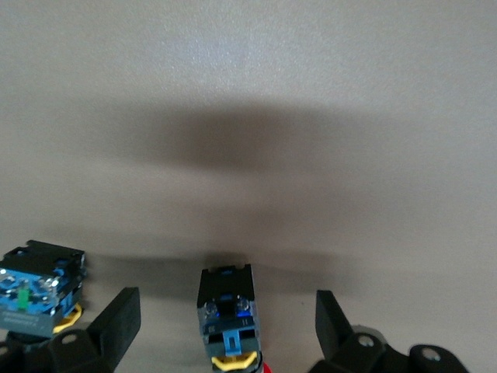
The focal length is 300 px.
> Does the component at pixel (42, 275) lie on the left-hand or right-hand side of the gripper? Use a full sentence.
From the hand's current position, the component at pixel (42, 275) is to the left.
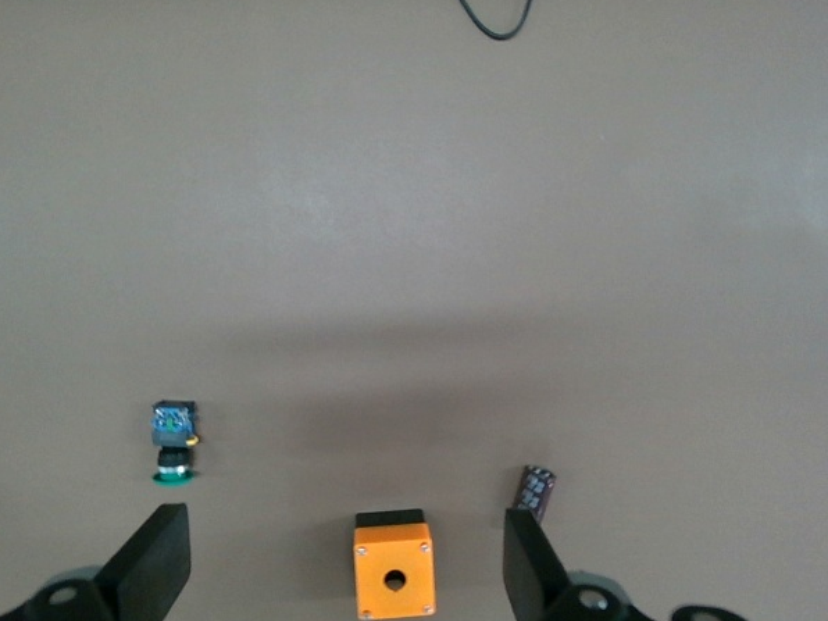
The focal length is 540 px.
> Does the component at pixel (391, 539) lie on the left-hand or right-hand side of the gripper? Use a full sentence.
From the hand's current position, the component at pixel (391, 539) is to the right.
